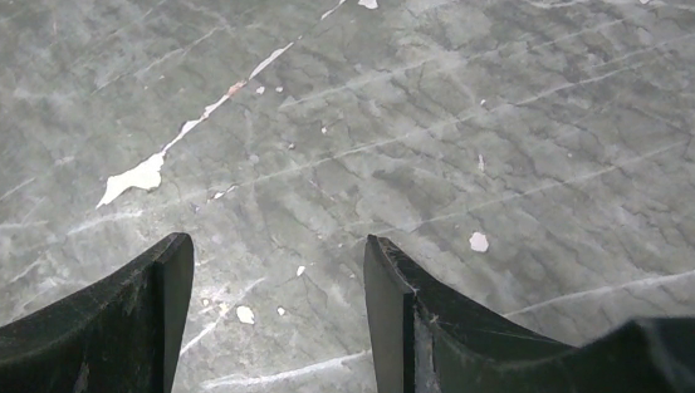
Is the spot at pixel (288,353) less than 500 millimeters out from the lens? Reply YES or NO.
YES
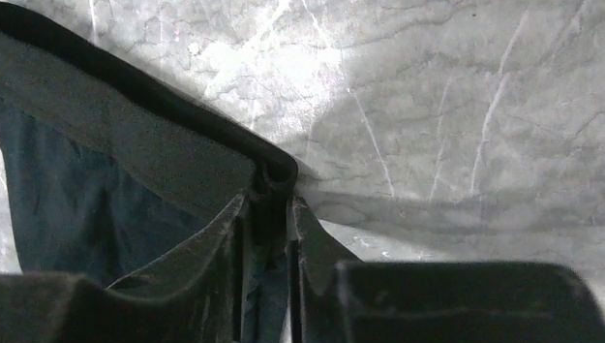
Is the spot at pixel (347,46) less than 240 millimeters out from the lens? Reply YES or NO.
YES
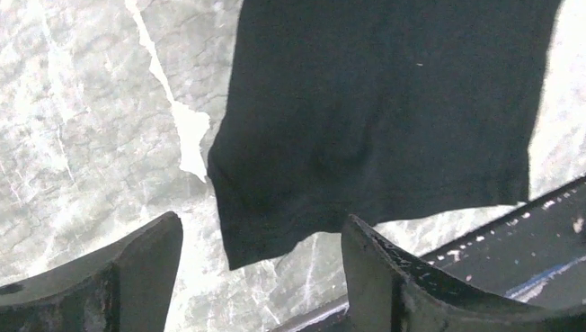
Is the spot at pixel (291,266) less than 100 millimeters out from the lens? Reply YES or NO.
NO
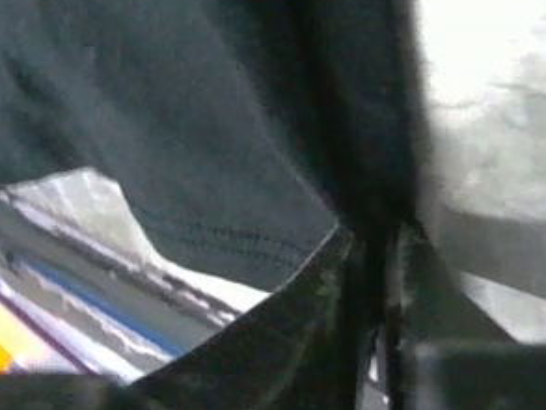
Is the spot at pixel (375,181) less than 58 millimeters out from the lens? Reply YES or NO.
NO
